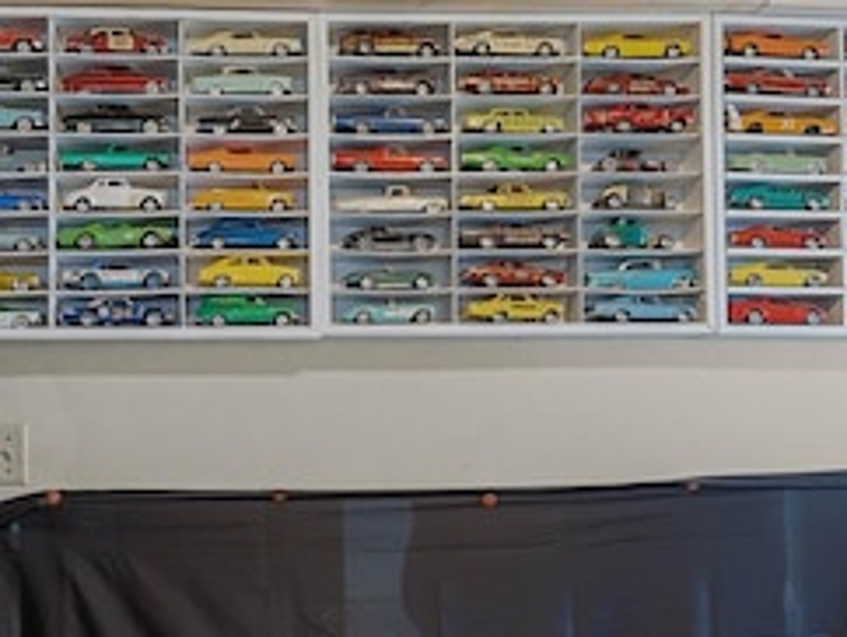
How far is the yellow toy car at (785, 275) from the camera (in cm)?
223.4
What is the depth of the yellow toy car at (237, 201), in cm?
218.6
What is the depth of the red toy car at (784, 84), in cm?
224.4
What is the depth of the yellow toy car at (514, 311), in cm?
220.9
